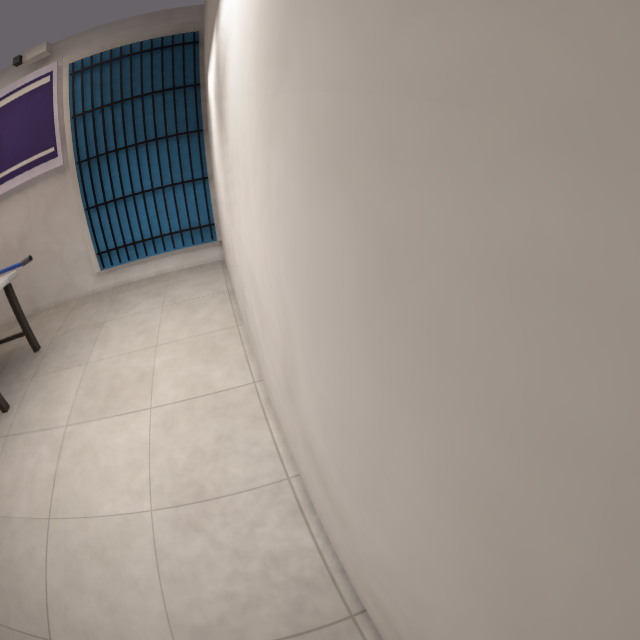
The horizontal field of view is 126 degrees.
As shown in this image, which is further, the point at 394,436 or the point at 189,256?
the point at 189,256

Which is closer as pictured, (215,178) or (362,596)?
(362,596)

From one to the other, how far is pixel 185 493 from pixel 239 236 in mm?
1044

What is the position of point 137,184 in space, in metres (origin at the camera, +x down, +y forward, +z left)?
(-1.348, 2.276, 1.816)

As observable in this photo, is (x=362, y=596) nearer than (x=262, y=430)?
Yes

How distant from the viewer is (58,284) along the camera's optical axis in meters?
2.374

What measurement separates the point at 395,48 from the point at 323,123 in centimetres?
10.7

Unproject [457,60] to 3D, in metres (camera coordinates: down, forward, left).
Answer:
(-0.107, 0.076, -0.057)

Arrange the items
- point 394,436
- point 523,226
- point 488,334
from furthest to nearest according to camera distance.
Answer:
point 394,436
point 488,334
point 523,226

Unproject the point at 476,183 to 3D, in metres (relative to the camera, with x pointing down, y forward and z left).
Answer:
(-0.055, 0.096, -0.063)

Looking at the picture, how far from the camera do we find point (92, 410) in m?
1.269

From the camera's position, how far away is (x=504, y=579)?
102 millimetres

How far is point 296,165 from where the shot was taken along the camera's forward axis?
0.929 feet

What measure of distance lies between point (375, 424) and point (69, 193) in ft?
11.393

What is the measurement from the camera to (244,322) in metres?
1.911

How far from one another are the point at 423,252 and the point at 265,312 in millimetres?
654

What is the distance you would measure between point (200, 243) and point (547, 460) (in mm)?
3224

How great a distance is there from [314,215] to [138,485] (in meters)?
1.316

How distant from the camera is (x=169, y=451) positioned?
3.657 feet

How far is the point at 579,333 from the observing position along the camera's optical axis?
6.9cm

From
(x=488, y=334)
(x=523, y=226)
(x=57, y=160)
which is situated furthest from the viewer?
(x=57, y=160)

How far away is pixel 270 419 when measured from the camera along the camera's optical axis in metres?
1.297

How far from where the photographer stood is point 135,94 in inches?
70.26
